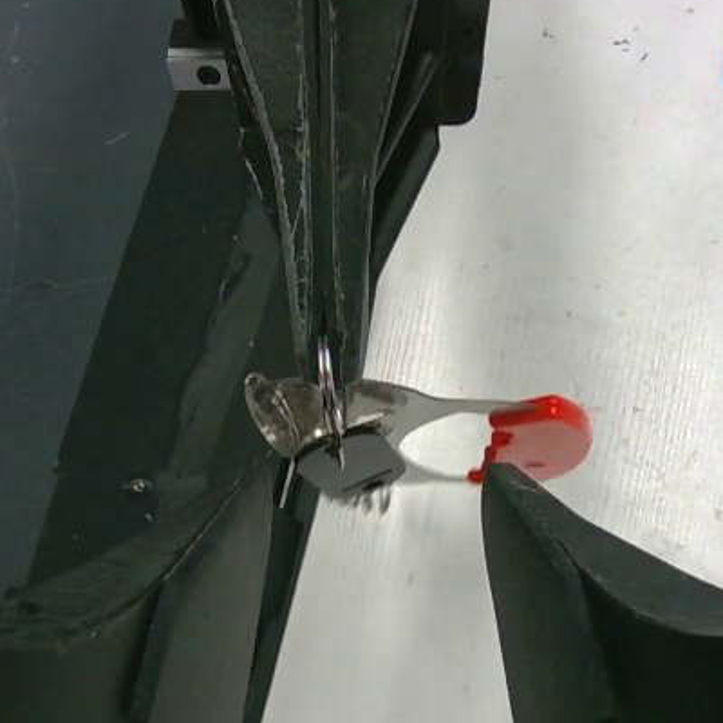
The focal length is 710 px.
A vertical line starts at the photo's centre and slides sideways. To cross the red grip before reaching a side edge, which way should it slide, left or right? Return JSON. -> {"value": "right"}
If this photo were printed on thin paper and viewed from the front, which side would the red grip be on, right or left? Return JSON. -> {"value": "right"}
